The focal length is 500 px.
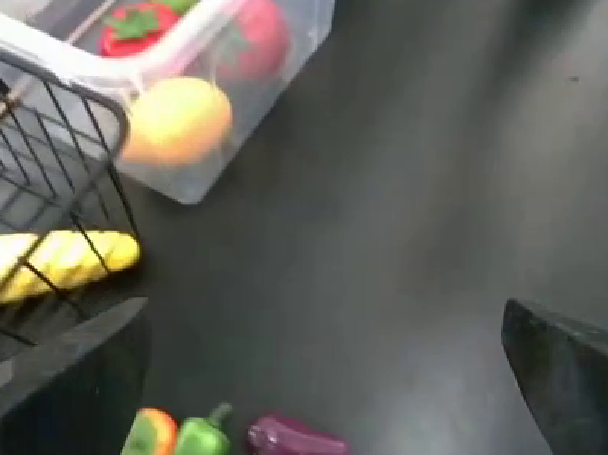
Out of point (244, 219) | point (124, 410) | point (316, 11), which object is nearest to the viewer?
point (124, 410)

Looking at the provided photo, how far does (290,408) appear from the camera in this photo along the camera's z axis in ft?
0.93

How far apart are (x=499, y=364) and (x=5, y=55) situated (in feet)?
1.02

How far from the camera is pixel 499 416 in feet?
0.93

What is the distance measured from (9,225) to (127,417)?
1.001ft

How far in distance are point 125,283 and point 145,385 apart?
6.9 cm

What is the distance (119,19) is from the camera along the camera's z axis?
1.125 feet

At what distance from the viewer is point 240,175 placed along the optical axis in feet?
1.18

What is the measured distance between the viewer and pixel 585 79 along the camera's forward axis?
0.40 meters

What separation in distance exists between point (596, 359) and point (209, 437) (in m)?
0.22

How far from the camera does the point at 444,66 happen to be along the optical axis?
40.9 centimetres

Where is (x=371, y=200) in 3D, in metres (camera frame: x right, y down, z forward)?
(0.047, -0.019, 0.350)

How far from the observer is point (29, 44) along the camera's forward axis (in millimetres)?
215

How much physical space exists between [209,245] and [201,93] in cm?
10.4

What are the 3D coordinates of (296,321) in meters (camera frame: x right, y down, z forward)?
(-0.005, 0.059, 0.309)

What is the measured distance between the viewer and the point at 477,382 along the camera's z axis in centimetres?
29.1

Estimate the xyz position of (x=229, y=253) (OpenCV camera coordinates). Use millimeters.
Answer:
(-51, 18, 331)

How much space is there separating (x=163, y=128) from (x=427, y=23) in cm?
27.5

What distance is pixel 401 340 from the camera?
0.30 meters

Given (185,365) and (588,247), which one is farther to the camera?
(588,247)

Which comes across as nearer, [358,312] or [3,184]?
[358,312]

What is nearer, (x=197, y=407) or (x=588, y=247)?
(x=197, y=407)

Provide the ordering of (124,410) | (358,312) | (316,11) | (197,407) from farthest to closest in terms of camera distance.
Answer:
(316,11)
(358,312)
(197,407)
(124,410)
